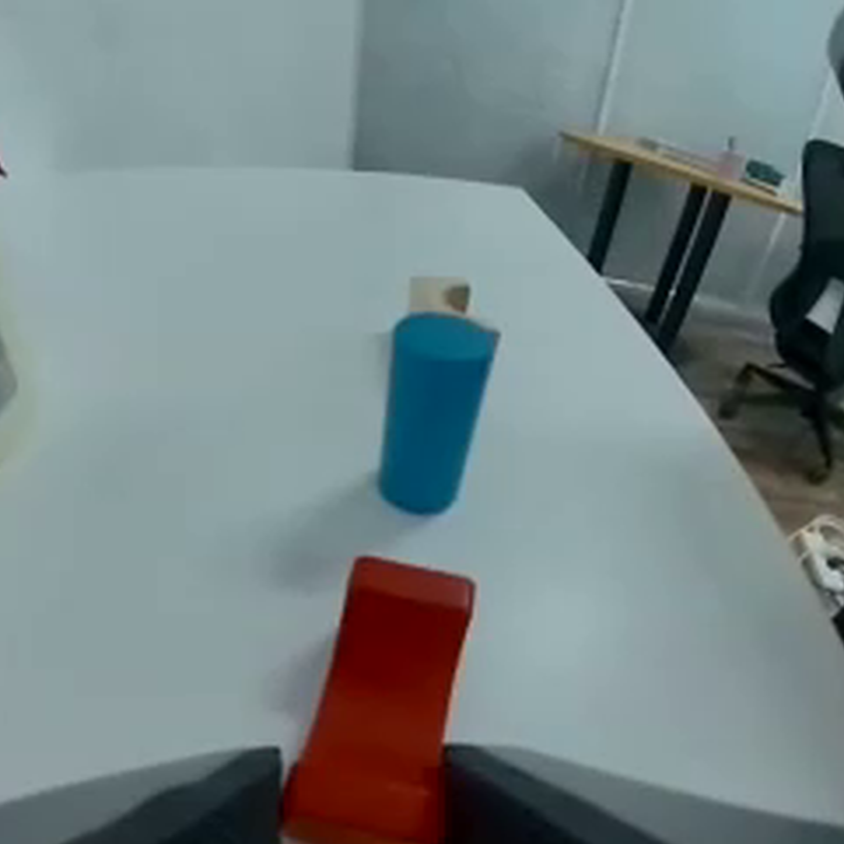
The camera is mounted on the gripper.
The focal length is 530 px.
To grasp the blue cylinder seen at (439, 411), what opening width is needed? Answer: ~0.03 m
From where the camera stands, is the white worktop seen at (148, 590) or the red block seen at (390, 674) closer? Answer: The red block
What is the longest measurement of the blue cylinder seen at (439, 411)? Answer: ~0.06 m
the depth at the blue cylinder seen at (439, 411)? Answer: ~0.14 m
